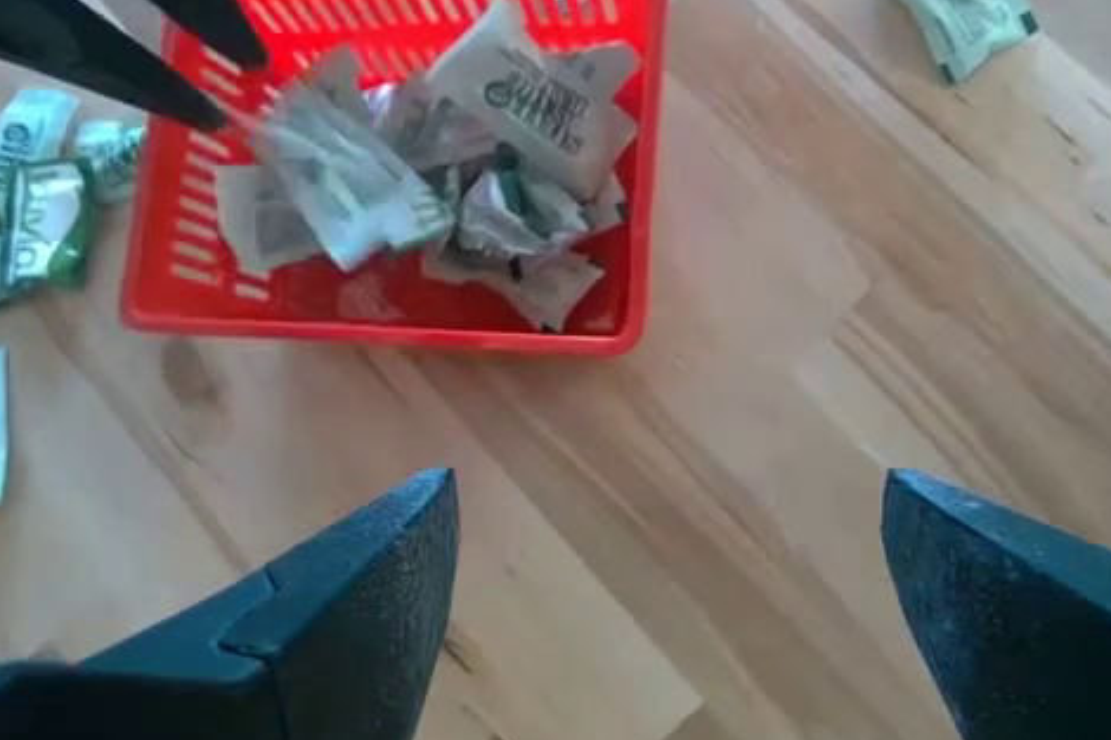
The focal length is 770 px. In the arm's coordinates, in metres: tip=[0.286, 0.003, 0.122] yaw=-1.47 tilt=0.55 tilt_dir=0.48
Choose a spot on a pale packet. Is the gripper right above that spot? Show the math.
Pale packet: pixel (24, 138)
Where the gripper would land: (741, 490)
Offset right in the image ≈ -0.278 m
Offset up in the image ≈ 0.139 m
Image right, in the arm's axes = (cos(yaw), sin(yaw)) = (cos(-1.47), sin(-1.47)) = (0.101, -0.995)
Image up, in the arm's axes = (-sin(yaw), cos(yaw)) = (0.995, 0.101)
Move = offset right · image right + offset up · image up = -0.278 · (0.101, -0.995) + 0.139 · (0.995, 0.101) = (0.110, 0.291) m
Target = tip + move = (0.286, 0.003) + (0.110, 0.291) = (0.396, 0.294) m
Distance to move = √(0.110² + 0.291²) = 0.311 m
Lined up (within 0.02 m)? 0.311 ≥ 0.02, so no
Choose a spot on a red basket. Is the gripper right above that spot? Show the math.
Red basket: pixel (388, 5)
Where the gripper would land: (741, 490)
Offset right in the image ≈ -0.101 m
Offset up in the image ≈ 0.148 m
Image right, in the arm's axes = (cos(yaw), sin(yaw)) = (cos(-1.47), sin(-1.47)) = (0.101, -0.995)
Image up, in the arm's axes = (-sin(yaw), cos(yaw)) = (0.995, 0.101)
Move = offset right · image right + offset up · image up = -0.101 · (0.101, -0.995) + 0.148 · (0.995, 0.101) = (0.137, 0.115) m
Target = tip + move = (0.286, 0.003) + (0.137, 0.115) = (0.423, 0.118) m
Distance to move = √(0.137² + 0.115²) = 0.179 m
Lined up (within 0.02 m)? 0.179 ≥ 0.02, so no
